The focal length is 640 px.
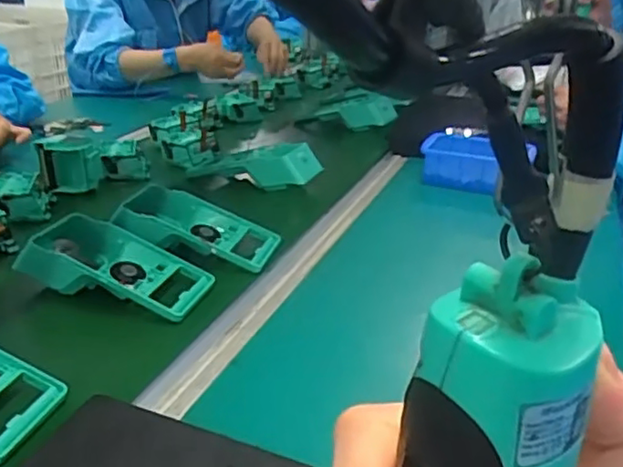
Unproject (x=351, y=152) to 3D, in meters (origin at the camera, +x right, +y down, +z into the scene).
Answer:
(0.070, -0.142, 1.127)

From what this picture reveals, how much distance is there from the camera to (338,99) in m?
1.23

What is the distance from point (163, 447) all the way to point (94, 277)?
9.67 inches

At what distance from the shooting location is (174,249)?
0.68m

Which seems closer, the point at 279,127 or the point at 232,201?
the point at 232,201

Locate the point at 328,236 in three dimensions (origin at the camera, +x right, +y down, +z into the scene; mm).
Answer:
(20, 4, 747)

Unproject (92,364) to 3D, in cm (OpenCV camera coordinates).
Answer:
(-20.0, 12.0, 57.3)

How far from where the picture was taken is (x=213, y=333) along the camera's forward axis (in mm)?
556

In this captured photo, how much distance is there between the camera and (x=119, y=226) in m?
0.65

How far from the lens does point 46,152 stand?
2.691 ft

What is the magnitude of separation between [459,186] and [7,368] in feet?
2.08

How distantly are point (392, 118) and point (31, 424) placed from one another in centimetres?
86.8

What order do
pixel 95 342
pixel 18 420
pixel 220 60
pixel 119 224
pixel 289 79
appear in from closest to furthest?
1. pixel 18 420
2. pixel 95 342
3. pixel 119 224
4. pixel 220 60
5. pixel 289 79

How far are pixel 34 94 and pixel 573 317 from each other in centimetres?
110.9

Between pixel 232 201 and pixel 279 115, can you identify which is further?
pixel 279 115

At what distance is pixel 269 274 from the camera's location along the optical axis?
655 millimetres

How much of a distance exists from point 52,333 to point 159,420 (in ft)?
0.76

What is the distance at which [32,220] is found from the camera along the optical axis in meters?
0.76

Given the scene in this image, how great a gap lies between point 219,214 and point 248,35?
0.97 meters

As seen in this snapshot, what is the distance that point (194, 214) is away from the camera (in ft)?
2.42

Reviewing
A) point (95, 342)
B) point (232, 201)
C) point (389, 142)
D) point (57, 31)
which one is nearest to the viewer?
point (95, 342)

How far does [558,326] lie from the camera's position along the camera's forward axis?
0.14 meters

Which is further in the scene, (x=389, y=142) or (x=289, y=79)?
(x=289, y=79)
